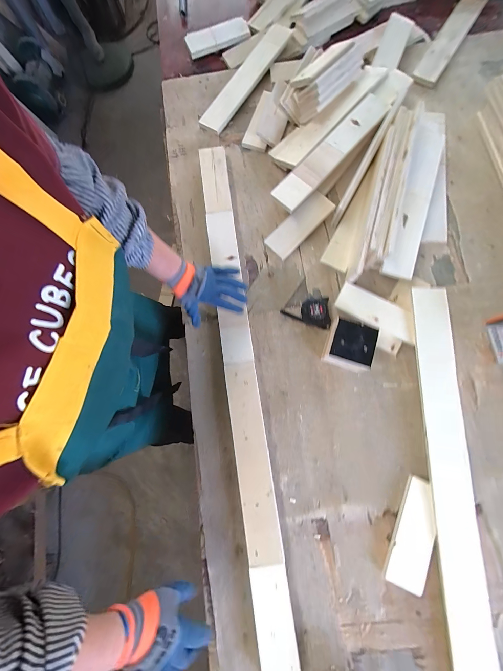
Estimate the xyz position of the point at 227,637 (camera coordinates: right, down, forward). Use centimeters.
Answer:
(-4.8, 60.0, 49.5)

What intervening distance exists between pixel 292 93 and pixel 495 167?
541 mm

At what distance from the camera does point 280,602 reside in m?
0.48

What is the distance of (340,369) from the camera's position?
1.915ft

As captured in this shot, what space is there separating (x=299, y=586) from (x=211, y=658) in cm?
21.7

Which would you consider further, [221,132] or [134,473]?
[134,473]

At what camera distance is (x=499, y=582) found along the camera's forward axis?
489 mm

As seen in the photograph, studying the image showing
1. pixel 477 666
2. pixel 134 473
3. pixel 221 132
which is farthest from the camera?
pixel 134 473

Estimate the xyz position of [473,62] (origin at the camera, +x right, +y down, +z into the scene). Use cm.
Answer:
(58.6, -71.9, 65.9)

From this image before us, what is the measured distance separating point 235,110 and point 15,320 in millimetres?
896

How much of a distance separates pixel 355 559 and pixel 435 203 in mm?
812

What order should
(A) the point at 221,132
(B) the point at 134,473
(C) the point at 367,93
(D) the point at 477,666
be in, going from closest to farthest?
(D) the point at 477,666, (C) the point at 367,93, (A) the point at 221,132, (B) the point at 134,473

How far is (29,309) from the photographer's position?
0.19m

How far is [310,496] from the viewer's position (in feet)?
1.76

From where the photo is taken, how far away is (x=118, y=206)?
1.274 feet

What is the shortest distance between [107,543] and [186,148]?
1.56 m

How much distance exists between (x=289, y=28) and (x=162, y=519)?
1.86 m

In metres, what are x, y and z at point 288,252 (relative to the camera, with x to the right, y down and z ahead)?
(0.097, -0.214, 0.645)

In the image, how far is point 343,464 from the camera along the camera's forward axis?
21.50 inches

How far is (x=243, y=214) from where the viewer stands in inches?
27.60

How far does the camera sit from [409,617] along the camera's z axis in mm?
488

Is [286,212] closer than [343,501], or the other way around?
[343,501]
